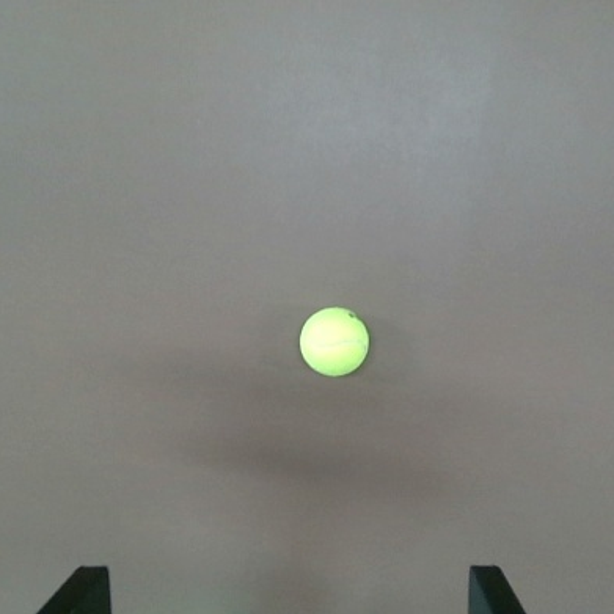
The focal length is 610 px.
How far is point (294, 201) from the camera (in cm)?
59.6
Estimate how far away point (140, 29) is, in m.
0.57
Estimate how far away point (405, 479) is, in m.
0.65
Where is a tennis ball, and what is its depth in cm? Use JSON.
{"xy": [333, 335], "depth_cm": 57.2}
